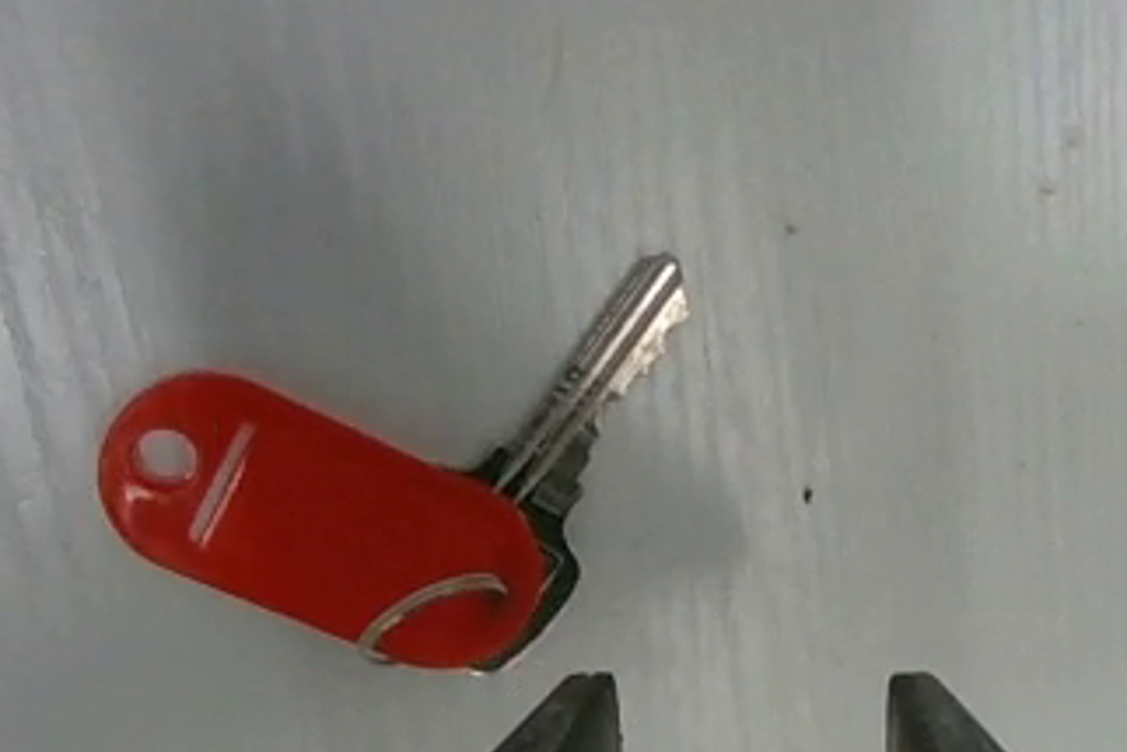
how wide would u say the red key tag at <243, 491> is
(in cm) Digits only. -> 2.1
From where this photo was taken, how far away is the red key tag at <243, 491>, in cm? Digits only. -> 14.0
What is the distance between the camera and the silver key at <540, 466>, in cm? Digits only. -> 15.6
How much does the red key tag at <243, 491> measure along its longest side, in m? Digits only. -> 0.047
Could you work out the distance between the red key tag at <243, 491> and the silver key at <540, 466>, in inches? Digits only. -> 1.3
